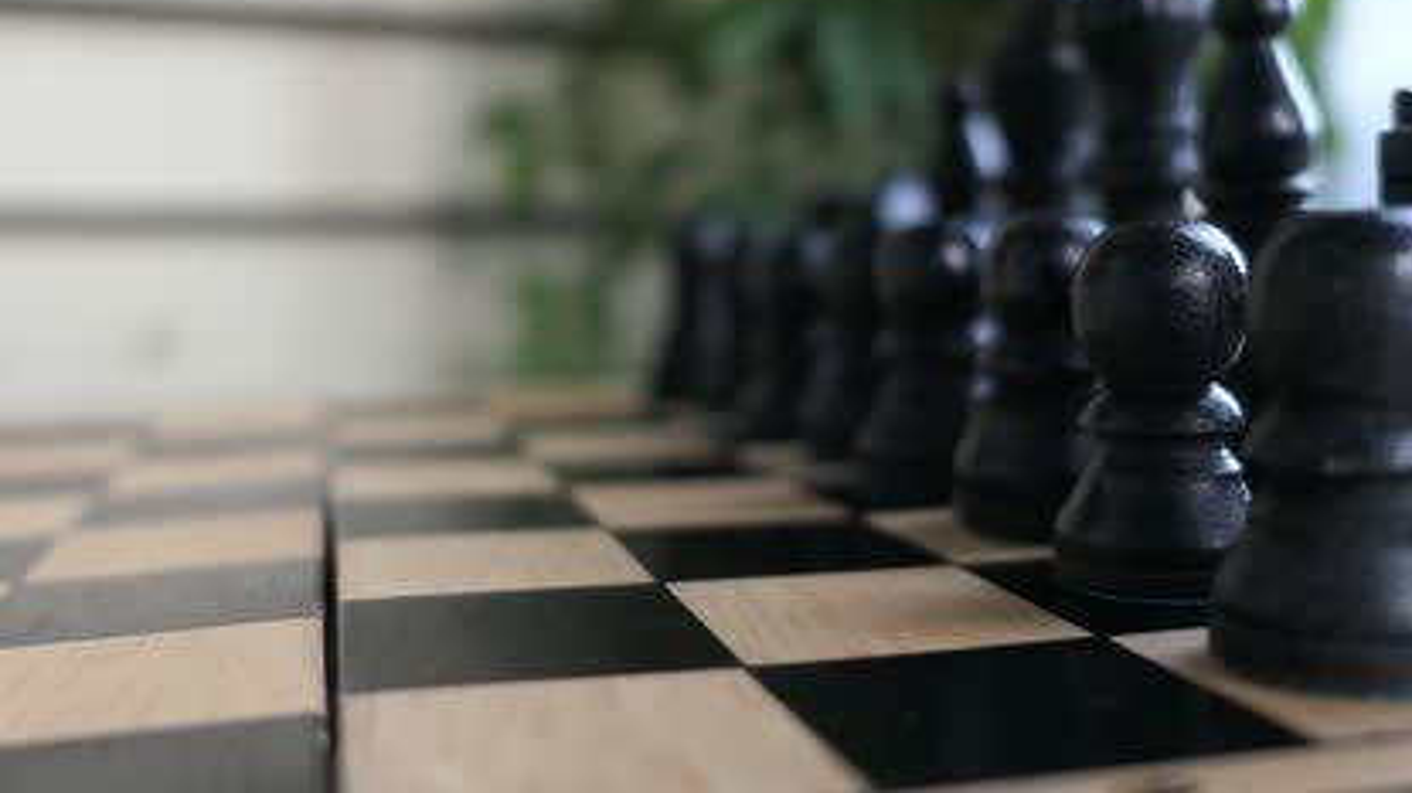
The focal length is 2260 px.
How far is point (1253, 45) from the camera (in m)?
0.242
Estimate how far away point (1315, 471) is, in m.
0.178
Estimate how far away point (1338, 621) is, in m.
0.175
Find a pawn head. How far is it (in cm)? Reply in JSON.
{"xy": [1362, 308], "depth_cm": 17.5}
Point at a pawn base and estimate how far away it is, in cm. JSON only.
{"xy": [1349, 658], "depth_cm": 17.4}
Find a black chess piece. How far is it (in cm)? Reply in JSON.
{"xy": [1355, 467], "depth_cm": 17.6}
